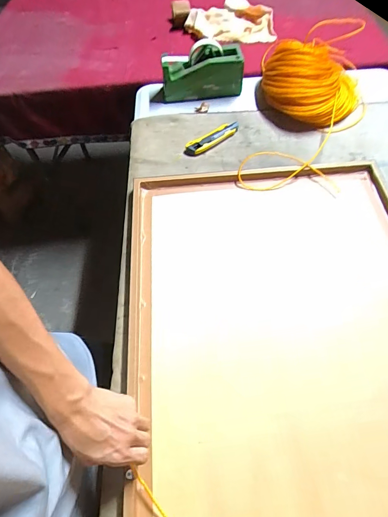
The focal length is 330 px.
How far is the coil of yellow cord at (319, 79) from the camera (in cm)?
77.8
